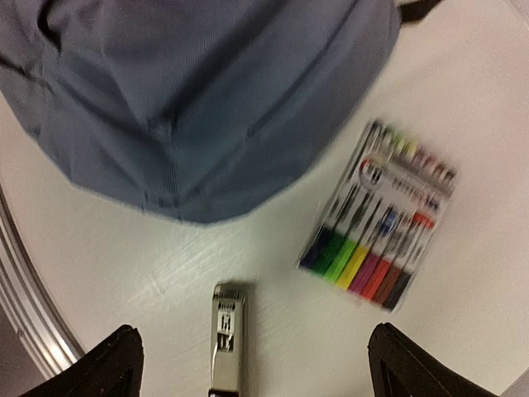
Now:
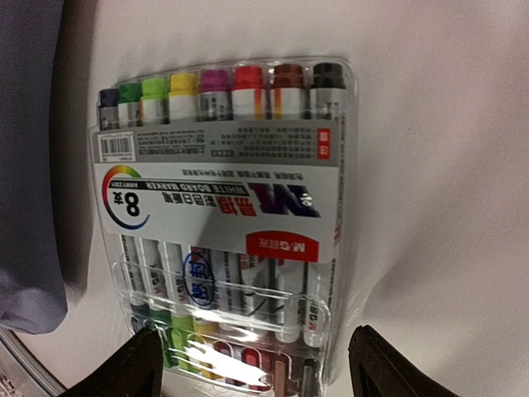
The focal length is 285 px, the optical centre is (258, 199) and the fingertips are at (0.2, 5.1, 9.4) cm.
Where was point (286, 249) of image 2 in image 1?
[424, 223]
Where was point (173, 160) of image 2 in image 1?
[403, 170]
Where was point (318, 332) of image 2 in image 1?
[411, 265]
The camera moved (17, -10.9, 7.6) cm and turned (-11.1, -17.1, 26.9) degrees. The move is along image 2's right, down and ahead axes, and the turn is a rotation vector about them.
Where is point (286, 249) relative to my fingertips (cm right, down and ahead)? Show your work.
Match in image 1: (424, 223)
Lens distortion: too large to triangulate
Estimated depth ≈ 8.6 cm
Right of the camera = (x - centre x) × depth / focal length = (286 - 258) × 8.6 / 285 = 0.8 cm
Down from the camera = (y - centre y) × depth / focal length = (249 - 199) × 8.6 / 285 = 1.5 cm
From the fingertips = (right, down, depth) - fingertips = (0.8, 1.5, 8.6) - (0.2, 5.1, 9.4) = (0.6, -3.6, -0.8) cm
Would the fingertips close on that exact spot? no
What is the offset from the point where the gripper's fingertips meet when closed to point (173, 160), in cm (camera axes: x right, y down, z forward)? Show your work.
Match in image 1: (403, 170)
Lens distortion: too large to triangulate
Estimated depth ≈ 9.0 cm
Right of the camera = (x - centre x) × depth / focal length = (173 - 258) × 9.0 / 285 = -2.7 cm
Down from the camera = (y - centre y) × depth / focal length = (160 - 199) × 9.0 / 285 = -1.2 cm
From the fingertips = (right, down, depth) - fingertips = (-2.7, -1.2, 9.0) - (0.2, 5.1, 9.4) = (-2.9, -6.3, -0.4) cm
Would the fingertips close on that exact spot? no
